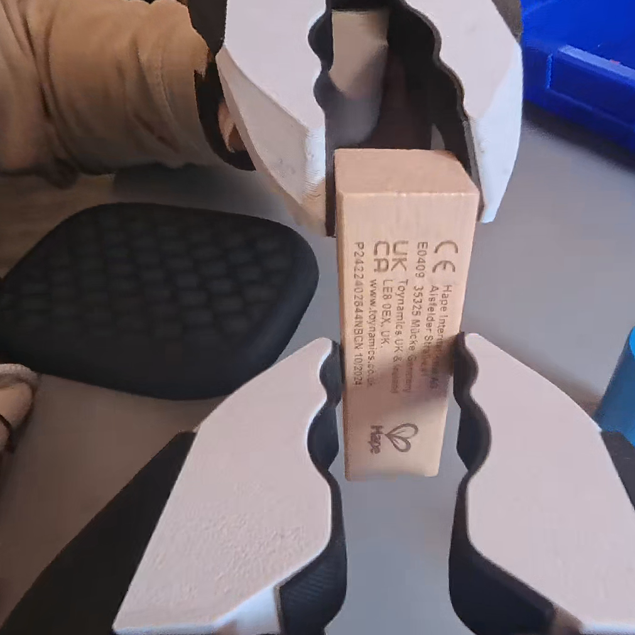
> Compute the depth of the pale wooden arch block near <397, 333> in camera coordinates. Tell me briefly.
Close to 0.123 meters.
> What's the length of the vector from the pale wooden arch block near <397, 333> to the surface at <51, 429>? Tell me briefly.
Around 0.214 meters, point to point.
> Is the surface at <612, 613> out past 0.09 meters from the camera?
no
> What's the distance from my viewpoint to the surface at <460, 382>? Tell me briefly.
0.116 meters or so.
